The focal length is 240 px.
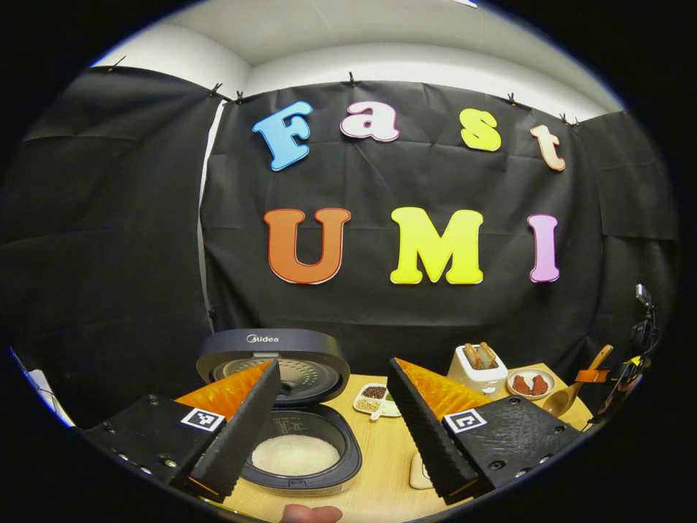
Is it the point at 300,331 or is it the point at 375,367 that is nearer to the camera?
the point at 300,331

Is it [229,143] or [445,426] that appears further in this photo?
[229,143]

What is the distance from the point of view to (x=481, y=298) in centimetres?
70.5

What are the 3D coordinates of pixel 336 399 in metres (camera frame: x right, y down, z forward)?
(-0.031, 0.432, 0.532)

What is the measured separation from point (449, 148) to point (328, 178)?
47.1 cm

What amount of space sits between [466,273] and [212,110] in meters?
1.283

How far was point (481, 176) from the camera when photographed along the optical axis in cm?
69.4

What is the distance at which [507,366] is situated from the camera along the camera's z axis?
2.140 ft

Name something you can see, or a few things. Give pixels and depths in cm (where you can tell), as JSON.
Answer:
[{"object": "counter", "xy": [388, 472]}, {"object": "rice cooker", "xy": [294, 407], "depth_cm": 34.4}]

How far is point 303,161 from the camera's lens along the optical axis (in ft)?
2.560

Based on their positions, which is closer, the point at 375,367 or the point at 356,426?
the point at 356,426

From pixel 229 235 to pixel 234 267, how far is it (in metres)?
0.138

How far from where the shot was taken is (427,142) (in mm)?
716

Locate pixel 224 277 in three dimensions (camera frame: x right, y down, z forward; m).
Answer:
(-0.472, 0.070, 0.792)

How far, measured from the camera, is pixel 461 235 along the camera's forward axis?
717 mm

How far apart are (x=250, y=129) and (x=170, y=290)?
0.784m

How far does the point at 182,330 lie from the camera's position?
0.654 m

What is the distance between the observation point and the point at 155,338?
0.540m
